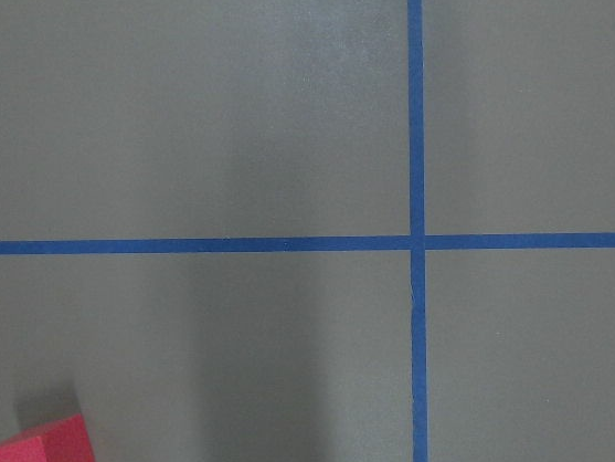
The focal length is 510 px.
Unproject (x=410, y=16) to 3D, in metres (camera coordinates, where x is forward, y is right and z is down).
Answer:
(0.363, 0.073, -0.152)

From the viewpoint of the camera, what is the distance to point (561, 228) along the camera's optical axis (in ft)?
1.14

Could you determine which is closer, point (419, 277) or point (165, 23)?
point (419, 277)

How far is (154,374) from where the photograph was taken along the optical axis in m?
0.37

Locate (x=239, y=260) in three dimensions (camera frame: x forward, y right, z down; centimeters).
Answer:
(36.7, -4.9, 2.1)

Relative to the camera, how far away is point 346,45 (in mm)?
367

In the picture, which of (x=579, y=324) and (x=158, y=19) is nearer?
(x=579, y=324)

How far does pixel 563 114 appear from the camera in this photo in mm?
351

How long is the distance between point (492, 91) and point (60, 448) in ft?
1.25

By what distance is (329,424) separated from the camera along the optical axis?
356mm

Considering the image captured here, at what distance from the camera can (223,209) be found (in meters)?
0.37

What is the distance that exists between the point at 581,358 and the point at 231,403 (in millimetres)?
245

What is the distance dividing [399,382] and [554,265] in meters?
0.13

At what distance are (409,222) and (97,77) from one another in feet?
0.83

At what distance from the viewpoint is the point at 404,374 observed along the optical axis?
0.35 meters

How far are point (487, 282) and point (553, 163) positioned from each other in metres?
0.09

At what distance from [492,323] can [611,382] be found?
88 millimetres

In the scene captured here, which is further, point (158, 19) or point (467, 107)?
point (158, 19)

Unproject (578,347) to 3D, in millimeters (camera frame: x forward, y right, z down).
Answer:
(346, 185, 80)

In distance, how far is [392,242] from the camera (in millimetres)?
357

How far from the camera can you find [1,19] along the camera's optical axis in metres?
0.39
